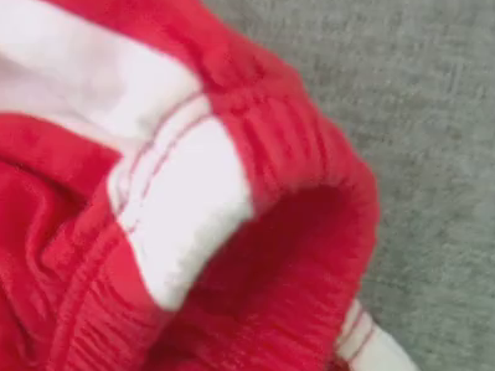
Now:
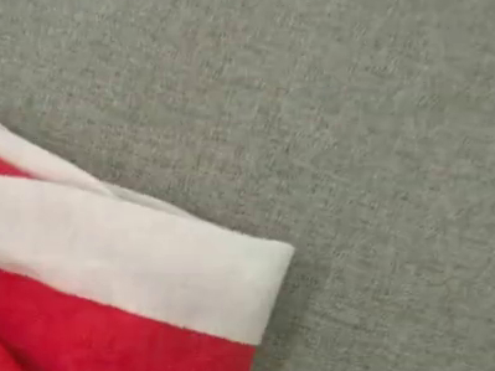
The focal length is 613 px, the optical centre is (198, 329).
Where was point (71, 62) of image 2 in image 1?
out of view
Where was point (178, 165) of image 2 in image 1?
out of view
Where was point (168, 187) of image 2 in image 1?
out of view
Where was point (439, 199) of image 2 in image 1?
out of view
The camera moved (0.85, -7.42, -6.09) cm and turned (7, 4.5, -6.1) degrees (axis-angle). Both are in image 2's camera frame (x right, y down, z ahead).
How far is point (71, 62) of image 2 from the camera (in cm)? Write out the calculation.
Match in image 1: out of view, so can't triangulate
Depth by eye ≈ 19.4 cm
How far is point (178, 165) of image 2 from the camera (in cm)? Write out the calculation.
Match in image 1: out of view, so can't triangulate
Depth by eye ≈ 18.2 cm
